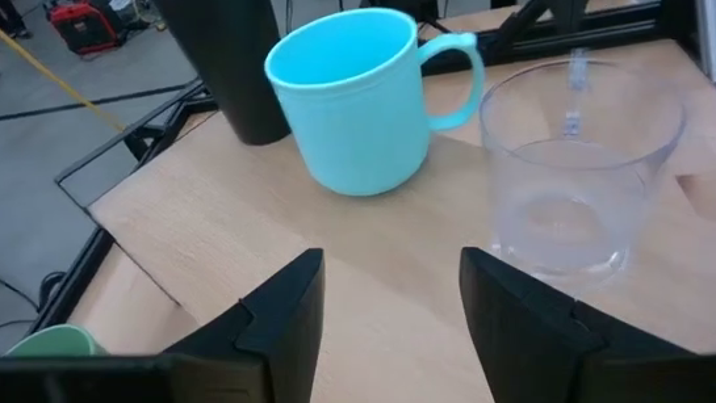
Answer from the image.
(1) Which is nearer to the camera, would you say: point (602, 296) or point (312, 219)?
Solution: point (602, 296)
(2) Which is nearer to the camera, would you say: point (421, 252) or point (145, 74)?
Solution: point (421, 252)
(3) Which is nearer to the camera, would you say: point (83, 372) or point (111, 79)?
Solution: point (83, 372)
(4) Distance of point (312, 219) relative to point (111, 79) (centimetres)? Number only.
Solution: 373.3
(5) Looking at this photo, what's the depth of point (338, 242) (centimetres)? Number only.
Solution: 25.4
